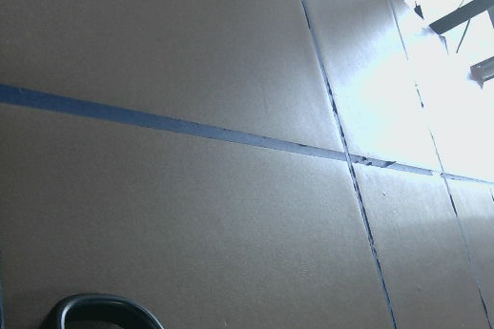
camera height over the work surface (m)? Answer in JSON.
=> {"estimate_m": 0.193}
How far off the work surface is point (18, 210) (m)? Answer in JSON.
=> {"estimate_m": 0.000}
